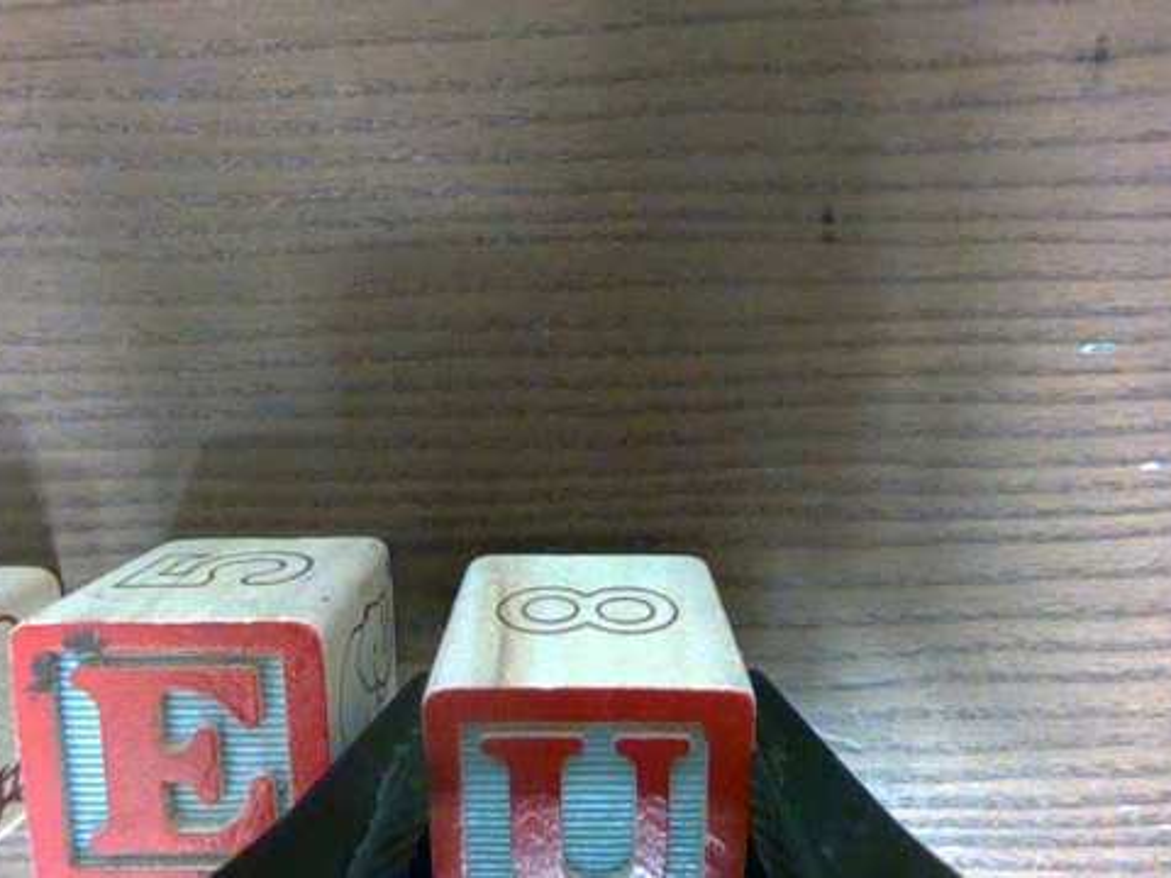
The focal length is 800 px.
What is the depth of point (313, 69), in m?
0.095
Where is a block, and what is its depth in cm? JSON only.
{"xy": [586, 703], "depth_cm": 7.0}
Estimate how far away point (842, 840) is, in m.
0.061
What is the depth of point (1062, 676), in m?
0.107
